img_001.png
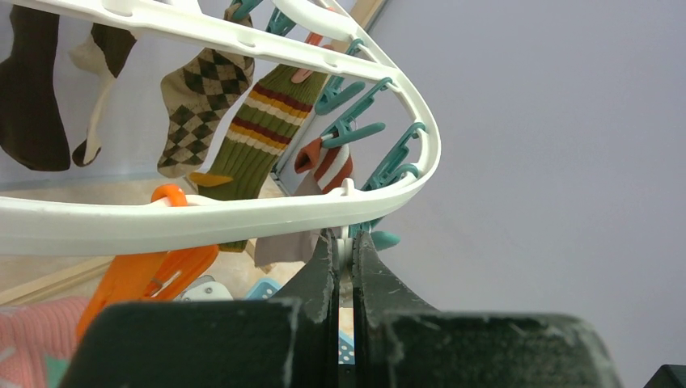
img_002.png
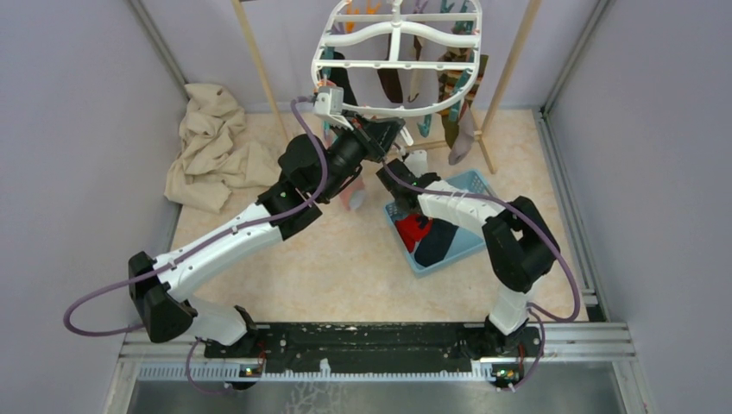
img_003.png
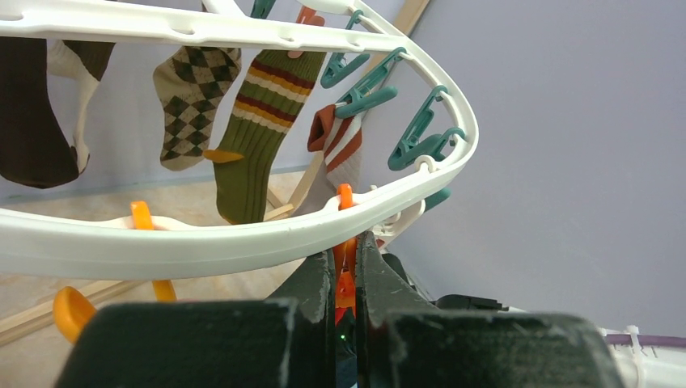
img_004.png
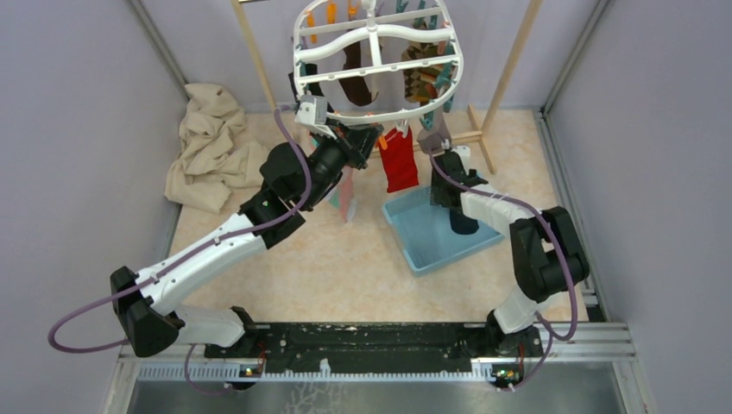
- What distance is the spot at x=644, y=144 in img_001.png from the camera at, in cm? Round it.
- 50 centimetres
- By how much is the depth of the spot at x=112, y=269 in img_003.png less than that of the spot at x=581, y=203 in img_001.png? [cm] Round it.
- 46 centimetres
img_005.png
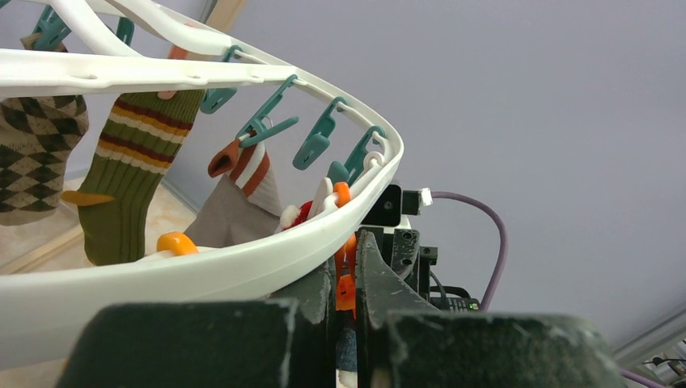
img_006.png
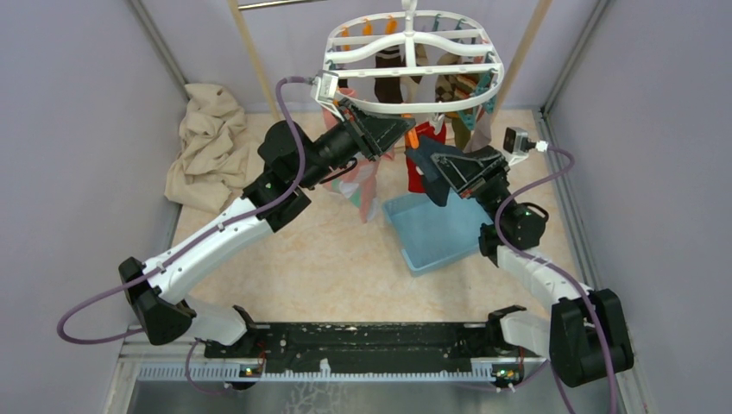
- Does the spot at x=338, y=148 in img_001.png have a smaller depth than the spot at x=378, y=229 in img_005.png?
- Yes
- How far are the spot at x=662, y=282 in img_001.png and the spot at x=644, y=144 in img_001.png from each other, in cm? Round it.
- 20 centimetres
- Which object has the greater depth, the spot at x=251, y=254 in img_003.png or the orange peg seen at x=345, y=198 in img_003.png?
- The orange peg seen at x=345, y=198 in img_003.png
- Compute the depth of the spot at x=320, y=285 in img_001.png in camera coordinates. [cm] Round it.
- 9 centimetres
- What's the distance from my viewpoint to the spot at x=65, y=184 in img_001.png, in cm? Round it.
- 55 centimetres
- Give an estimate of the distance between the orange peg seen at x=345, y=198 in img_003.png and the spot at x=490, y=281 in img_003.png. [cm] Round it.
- 67 centimetres
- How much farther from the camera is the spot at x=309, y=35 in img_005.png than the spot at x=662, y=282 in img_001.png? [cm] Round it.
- 15 centimetres
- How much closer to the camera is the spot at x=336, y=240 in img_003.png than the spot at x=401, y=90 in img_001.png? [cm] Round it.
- 13 centimetres
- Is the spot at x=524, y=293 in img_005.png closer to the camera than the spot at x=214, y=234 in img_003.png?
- No
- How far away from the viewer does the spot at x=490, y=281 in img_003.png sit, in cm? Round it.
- 72 centimetres
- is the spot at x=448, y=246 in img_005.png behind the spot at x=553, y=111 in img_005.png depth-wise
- Yes
